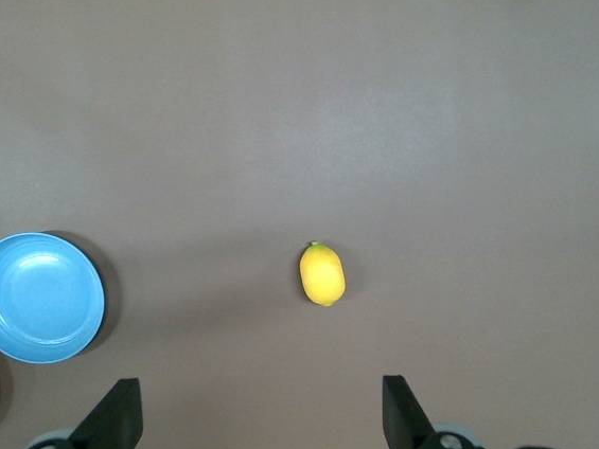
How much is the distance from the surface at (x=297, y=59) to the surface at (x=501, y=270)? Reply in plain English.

approx 43.1 cm

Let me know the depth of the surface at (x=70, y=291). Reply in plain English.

That's 59.6 cm.

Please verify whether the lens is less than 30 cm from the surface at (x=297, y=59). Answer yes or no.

No

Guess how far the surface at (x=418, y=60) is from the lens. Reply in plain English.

Roughly 58.6 cm.

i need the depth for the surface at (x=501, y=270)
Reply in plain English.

About 61.6 cm from the camera.

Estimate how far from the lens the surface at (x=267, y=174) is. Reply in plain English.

That's 59.7 cm.

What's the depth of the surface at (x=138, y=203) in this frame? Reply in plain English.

I'd say 59.7 cm.

